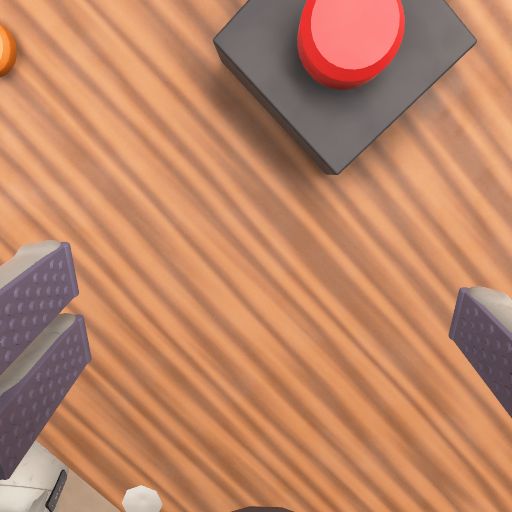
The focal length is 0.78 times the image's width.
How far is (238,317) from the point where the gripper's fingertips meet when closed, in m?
0.221

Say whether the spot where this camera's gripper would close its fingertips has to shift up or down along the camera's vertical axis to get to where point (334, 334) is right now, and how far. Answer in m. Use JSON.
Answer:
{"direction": "down", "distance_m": 0.051}

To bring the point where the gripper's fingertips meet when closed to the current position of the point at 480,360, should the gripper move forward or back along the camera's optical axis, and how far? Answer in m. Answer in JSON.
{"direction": "back", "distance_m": 0.017}

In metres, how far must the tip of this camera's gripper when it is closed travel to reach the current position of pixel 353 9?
0.186

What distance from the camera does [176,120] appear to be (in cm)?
31.7

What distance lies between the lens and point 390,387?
1.177 feet

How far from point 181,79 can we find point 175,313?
0.190m

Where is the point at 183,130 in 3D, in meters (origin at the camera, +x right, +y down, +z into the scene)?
(-0.057, -0.099, 0.318)

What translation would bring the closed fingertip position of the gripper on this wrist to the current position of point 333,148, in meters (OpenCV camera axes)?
(0.049, -0.089, 0.138)

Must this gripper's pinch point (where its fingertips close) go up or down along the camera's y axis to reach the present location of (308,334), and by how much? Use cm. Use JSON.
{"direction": "down", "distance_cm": 5.2}

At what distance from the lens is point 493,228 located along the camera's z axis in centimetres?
32.8

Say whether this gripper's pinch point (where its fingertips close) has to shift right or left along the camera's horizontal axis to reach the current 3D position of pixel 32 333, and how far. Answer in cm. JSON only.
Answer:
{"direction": "left", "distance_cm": 6.1}

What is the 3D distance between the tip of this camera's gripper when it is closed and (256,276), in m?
0.209

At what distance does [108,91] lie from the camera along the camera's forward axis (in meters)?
0.314

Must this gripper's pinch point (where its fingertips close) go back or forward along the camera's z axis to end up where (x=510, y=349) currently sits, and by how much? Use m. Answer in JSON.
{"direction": "back", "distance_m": 0.031}

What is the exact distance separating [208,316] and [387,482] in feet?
0.760

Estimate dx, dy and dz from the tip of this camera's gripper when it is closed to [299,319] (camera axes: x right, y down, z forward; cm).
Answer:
(3.4, 3.8, 21.6)

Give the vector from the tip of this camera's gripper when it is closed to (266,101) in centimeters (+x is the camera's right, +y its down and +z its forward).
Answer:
(0.4, -12.1, 14.0)

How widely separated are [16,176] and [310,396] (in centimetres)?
31.2

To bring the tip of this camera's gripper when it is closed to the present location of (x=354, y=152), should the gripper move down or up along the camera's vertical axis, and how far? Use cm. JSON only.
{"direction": "up", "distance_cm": 8.6}
